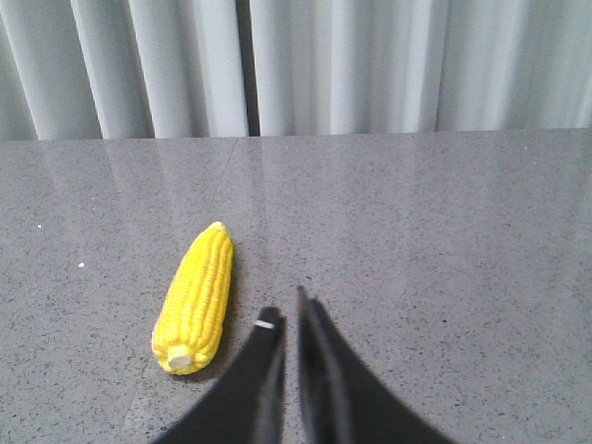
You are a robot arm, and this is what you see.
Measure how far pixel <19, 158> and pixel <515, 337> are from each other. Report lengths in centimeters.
~70.8 centimeters
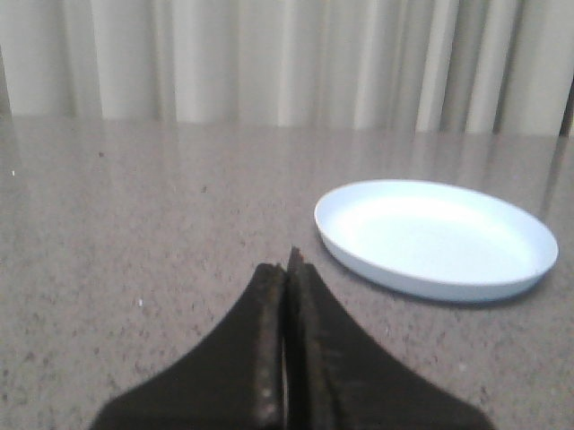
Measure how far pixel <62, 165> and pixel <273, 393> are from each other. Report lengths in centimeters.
~53.2 centimeters
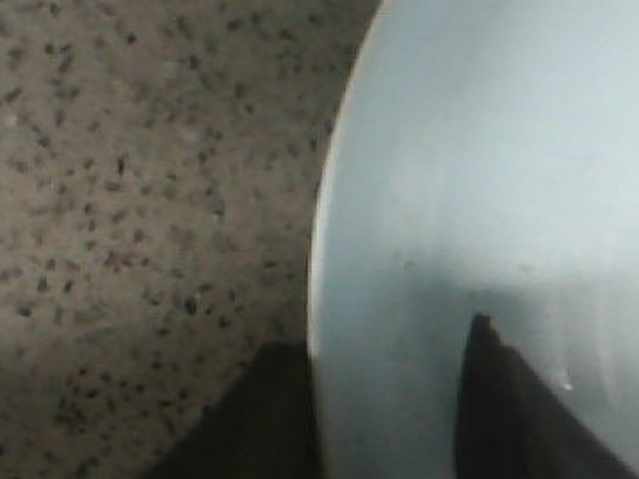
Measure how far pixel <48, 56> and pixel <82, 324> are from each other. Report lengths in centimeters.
~3.9 centimeters
